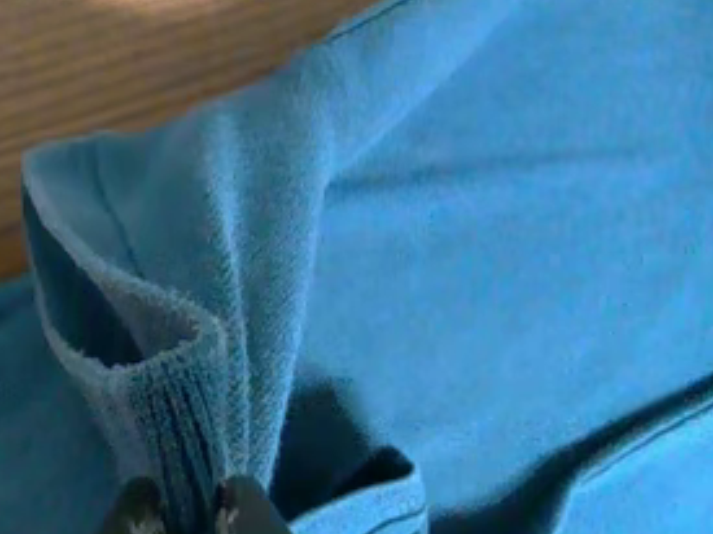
The camera sees point [351, 278] at a depth of 337 millimetres.
The range from the camera to point [14, 130] is 274 millimetres.
Between point [633, 426] and point [369, 416], the one that lies farther from the camera is point [633, 426].
The camera sees point [540, 250] at a depth of 384 millimetres.
